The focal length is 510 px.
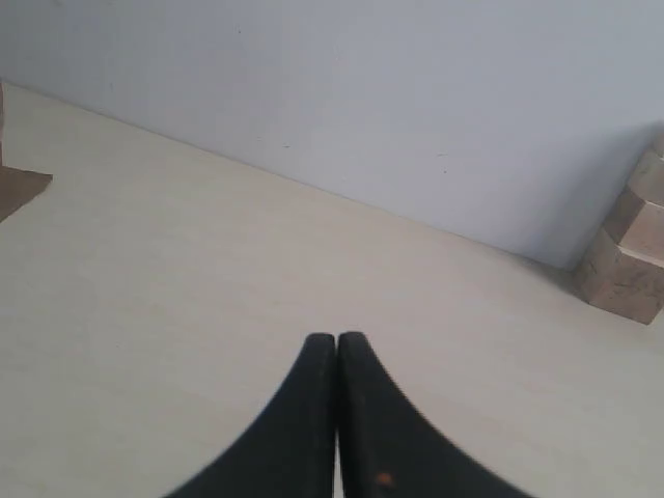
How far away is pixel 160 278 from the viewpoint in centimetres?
43.8

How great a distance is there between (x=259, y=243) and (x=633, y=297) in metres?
0.442

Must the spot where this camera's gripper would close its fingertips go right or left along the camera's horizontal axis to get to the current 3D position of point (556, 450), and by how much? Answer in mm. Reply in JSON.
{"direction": "right", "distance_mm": 173}

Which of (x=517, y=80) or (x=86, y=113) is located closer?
(x=517, y=80)

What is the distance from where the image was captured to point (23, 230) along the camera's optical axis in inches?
17.34

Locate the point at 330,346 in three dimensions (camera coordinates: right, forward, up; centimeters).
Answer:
(0.0, 10.8, -2.5)

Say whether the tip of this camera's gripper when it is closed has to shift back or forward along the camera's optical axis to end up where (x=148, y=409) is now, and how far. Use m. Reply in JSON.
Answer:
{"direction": "forward", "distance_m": 0.207}

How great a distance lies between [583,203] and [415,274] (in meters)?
0.243

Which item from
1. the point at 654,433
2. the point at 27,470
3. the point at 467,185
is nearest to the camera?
the point at 27,470

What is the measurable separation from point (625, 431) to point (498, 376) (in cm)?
11.4

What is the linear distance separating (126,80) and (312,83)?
0.253 metres

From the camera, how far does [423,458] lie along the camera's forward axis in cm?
6.9

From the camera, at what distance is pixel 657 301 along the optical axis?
60.5 cm

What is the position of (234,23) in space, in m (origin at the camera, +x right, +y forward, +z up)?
(-0.114, 0.618, 0.246)

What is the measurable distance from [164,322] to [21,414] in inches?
4.51

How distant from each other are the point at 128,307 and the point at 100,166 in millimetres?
240

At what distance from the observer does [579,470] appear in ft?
1.277

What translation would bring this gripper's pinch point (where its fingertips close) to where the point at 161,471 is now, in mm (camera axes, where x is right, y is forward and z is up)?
(-98, 174, -105)

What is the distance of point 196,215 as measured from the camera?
54.6 centimetres

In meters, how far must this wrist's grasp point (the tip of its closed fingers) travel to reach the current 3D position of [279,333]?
0.308

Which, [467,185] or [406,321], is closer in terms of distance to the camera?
[406,321]

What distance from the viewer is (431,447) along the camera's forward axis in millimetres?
72

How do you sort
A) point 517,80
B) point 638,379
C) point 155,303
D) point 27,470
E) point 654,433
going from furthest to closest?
1. point 517,80
2. point 638,379
3. point 654,433
4. point 155,303
5. point 27,470

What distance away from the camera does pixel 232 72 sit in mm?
645

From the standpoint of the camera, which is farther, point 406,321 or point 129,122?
point 129,122

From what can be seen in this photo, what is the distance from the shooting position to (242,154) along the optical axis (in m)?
0.695

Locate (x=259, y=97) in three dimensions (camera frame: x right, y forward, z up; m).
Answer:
(-0.090, 0.653, 0.168)
